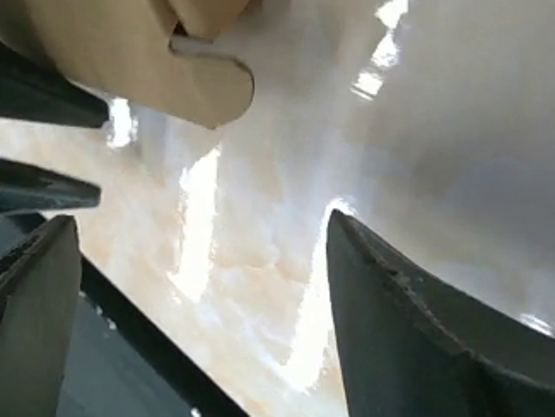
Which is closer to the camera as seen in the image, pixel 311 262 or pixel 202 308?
pixel 311 262

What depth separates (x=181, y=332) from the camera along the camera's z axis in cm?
24.5

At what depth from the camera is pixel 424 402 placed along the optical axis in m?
0.089

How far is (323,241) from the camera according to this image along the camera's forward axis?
0.178 metres

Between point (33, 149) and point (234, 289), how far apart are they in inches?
4.92

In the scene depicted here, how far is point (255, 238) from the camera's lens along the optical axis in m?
0.197

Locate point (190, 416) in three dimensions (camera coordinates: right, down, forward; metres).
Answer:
(-0.033, 0.078, 0.258)

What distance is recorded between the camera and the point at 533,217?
0.135 m

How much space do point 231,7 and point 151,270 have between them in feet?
0.398

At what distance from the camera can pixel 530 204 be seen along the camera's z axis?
5.29 inches

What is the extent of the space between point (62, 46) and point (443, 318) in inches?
5.32

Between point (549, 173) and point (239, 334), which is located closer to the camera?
point (549, 173)

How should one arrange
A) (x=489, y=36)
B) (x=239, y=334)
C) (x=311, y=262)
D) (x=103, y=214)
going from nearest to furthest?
(x=489, y=36) → (x=311, y=262) → (x=239, y=334) → (x=103, y=214)

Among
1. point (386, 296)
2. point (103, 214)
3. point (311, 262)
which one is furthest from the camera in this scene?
point (103, 214)

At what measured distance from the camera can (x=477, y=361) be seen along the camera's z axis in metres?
0.078

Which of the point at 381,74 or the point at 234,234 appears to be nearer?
the point at 381,74

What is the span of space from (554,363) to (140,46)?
0.373 ft

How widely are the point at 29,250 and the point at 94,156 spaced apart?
0.445ft

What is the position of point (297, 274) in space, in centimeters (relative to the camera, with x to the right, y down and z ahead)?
(0.5, 1.8, 18.9)

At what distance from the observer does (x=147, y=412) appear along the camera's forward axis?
280mm

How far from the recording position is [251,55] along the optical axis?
6.71 inches

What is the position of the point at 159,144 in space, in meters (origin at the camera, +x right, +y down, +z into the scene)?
(-0.038, -0.021, 0.213)

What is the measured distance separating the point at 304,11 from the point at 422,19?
3.1 centimetres
